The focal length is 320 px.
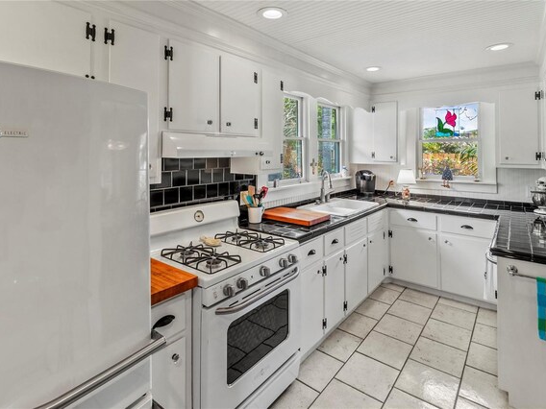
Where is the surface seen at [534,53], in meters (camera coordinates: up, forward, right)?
(1.47, 3.09, 2.55)

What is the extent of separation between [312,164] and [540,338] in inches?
93.0

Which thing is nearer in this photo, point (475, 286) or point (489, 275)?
point (489, 275)

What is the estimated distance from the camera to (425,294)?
3.62 metres

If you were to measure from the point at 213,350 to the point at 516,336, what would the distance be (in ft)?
5.97

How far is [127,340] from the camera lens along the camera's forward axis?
1.08 meters

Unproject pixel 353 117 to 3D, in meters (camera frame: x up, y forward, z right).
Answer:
(1.15, 4.19, 1.06)

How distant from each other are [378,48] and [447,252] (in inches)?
86.4

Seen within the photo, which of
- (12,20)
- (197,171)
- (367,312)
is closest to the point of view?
(12,20)

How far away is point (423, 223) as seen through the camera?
3.53 metres

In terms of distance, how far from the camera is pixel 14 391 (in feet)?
2.72

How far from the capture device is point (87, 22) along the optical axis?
5.07ft

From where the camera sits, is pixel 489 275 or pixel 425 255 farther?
pixel 425 255

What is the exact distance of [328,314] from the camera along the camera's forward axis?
2616 mm

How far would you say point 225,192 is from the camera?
256 cm

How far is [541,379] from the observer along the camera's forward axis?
1867 mm

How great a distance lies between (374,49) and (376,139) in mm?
1403

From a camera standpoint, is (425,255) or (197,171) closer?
(197,171)

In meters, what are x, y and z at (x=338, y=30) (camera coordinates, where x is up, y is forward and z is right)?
(1.40, 2.55, 0.53)

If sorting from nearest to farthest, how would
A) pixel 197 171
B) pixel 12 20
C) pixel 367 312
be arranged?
pixel 12 20 < pixel 197 171 < pixel 367 312

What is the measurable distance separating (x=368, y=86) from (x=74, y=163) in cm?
426

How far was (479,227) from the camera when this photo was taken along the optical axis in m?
3.18

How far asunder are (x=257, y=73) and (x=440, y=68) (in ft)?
8.00
